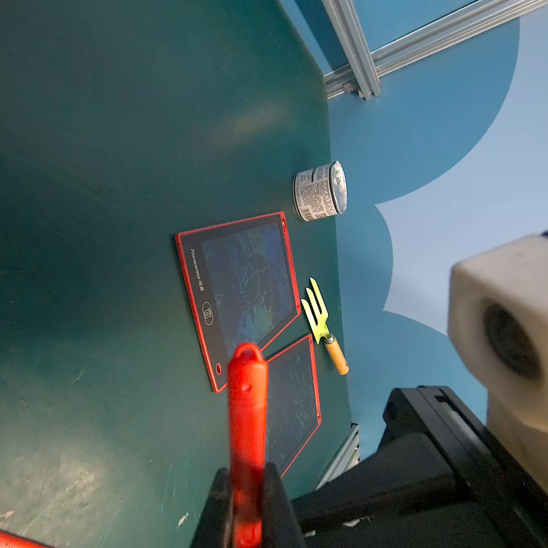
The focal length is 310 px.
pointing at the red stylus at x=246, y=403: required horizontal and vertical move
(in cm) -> 0.0 to the right and 3.1 up
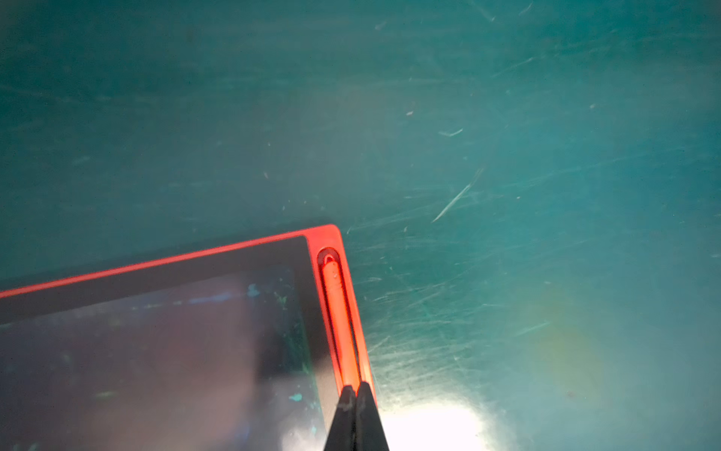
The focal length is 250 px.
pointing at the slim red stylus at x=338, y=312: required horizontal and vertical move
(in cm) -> 0.8 to the left and 1.3 up
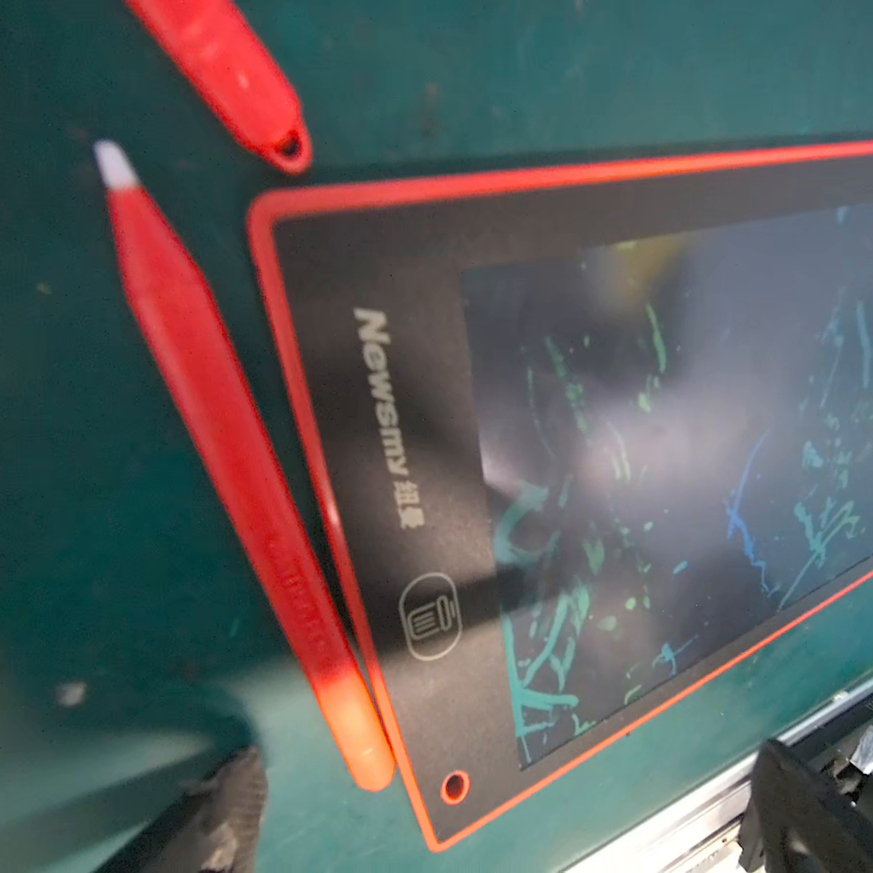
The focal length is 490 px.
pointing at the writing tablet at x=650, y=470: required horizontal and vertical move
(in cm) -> 3.4 to the right and 3.6 up
